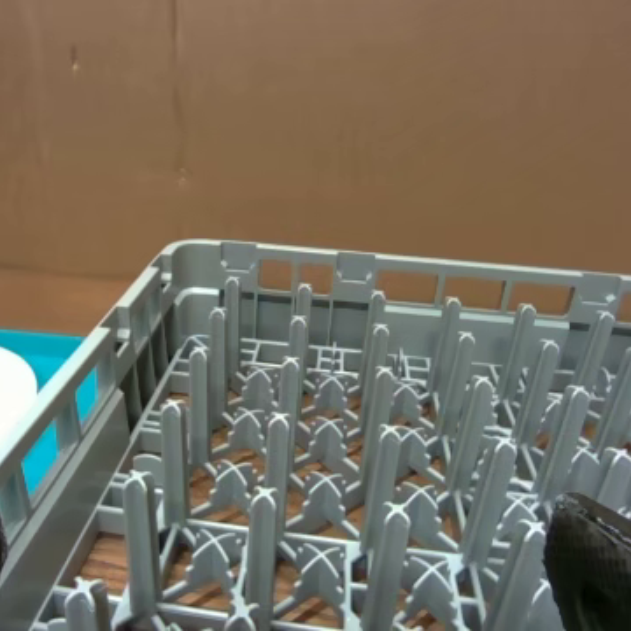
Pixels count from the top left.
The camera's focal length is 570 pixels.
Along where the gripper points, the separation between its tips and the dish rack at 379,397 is 22 centimeters.
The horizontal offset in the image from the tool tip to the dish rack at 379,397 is 6 centimeters right.
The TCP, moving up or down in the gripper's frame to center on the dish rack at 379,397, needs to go 12 centimeters down.
